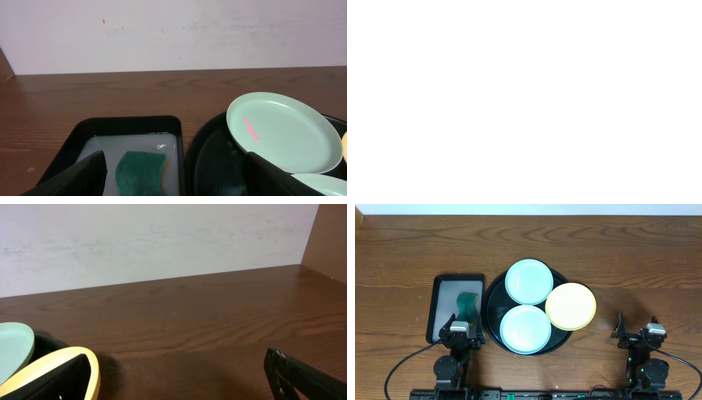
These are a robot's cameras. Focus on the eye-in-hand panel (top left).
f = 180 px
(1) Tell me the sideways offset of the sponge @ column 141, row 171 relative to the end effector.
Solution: 1.7 inches to the left
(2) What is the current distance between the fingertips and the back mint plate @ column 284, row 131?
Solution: About 12.1 inches
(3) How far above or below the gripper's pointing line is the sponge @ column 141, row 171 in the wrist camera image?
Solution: 4.8 inches down
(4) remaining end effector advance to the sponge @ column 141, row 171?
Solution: About 3.9 inches
